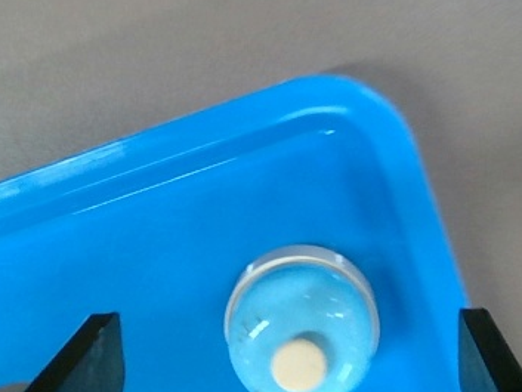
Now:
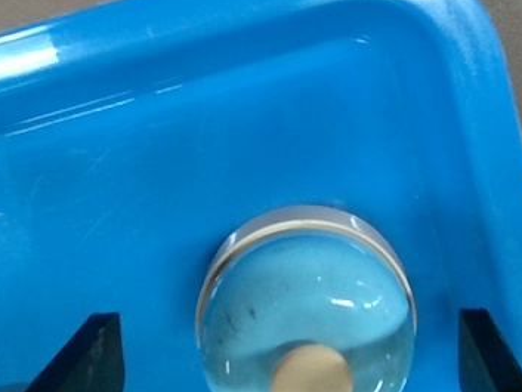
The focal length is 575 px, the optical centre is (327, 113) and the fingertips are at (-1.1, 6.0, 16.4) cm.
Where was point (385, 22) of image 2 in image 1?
[336, 125]
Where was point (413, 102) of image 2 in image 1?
[362, 172]
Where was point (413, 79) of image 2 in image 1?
[361, 157]
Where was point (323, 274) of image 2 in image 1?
[305, 293]
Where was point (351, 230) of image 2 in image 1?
[326, 261]
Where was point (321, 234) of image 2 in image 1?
[304, 265]
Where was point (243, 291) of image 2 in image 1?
[253, 306]
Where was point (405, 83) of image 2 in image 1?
[357, 159]
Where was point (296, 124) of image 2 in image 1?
[285, 190]
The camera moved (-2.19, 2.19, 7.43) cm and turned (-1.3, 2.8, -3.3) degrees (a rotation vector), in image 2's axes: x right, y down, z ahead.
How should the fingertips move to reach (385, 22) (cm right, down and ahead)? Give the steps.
Same point in image 1: (336, 125)
Lens distortion: small
With the camera's turn undone = (336, 125) rotated by (1.3, -2.8, 3.3) degrees = (308, 112)
Shift in y = 112 - 22 = 90 px
Pixels from centre = 112 - 113 = -1 px
Depth = (focal length * move down - pixels from centre * move ahead) / shift = (575 * 2.19 - (-1) * 7.43) / 90 = (1259.25 - (-7.43)) / 90 = 1266.68 / 90 = 14.1 cm
Right of the camera = (x - centre x) * depth / focal length = (385 - 327) * 14.1 / 575 = 1.4 cm
Down from the camera = (y - centre y) * depth / focal length = (22 - 113) * 14.1 / 575 = -2.2 cm
Offset = (right, down, depth) - fingertips = (1.4, -2.2, 14.1) - (-1.1, 6.0, 16.4) = (2.5, -8.2, -2.3) cm
Would closing now pinch that exact spot? no
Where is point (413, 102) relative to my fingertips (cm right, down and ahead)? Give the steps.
Same point in image 1: (362, 172)
Lens distortion: small
With the camera's turn undone = (362, 172) rotated by (1.3, -2.8, 3.3) degrees = (331, 160)
Shift in x = 331 - 413 = -82 px
Pixels from centre = 331 - 327 = 4 px
Depth = (focal length * move right - pixels from centre * move ahead) / shift = (575 * (-2.19) - 4 * 7.43) / (-82) = (-1259.25 - 29.72) / (-82) = -1288.97 / (-82) = 15.7 cm
Right of the camera = (x - centre x) * depth / focal length = (413 - 327) * 15.7 / 575 = 2.3 cm
Down from the camera = (y - centre y) * depth / focal length = (102 - 113) * 15.7 / 575 = -0.3 cm
Offset = (right, down, depth) - fingertips = (2.3, -0.3, 15.7) - (-1.1, 6.0, 16.4) = (3.4, -6.3, -0.7) cm
Would closing now pinch that exact spot? no
